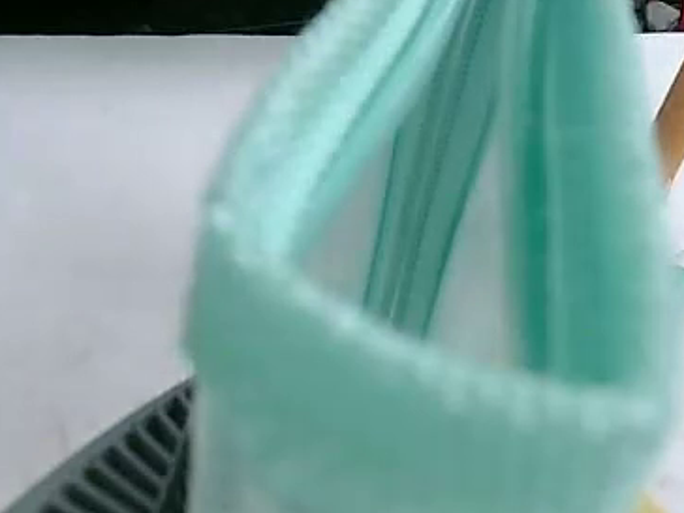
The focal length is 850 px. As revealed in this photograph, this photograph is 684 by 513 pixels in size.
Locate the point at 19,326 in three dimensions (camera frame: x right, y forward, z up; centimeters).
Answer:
(-12.5, 32.2, -2.7)

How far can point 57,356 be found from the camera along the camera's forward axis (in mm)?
314

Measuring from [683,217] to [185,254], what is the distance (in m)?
0.240

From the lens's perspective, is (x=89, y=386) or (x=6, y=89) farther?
(x=6, y=89)

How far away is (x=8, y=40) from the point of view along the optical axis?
467 mm

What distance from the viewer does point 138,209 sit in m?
0.377

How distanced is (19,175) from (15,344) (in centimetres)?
10.3

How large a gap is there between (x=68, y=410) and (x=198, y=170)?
14.4 cm

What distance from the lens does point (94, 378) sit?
30.8 centimetres

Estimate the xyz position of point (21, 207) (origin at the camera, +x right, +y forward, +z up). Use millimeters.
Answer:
(-143, 370, 22)

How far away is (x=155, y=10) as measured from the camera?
69.9cm

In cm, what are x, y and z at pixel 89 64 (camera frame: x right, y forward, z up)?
(-14.0, 45.8, 10.6)

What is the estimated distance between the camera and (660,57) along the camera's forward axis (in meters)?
0.526

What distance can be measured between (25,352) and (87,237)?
65mm

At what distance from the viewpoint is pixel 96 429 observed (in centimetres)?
29.4

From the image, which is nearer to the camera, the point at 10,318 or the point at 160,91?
the point at 10,318

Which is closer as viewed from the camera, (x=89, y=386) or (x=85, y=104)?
(x=89, y=386)

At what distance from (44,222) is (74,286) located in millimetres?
43

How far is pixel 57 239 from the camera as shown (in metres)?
0.358

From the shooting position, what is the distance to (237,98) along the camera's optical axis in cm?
44.7

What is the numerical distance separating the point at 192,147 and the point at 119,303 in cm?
10.7
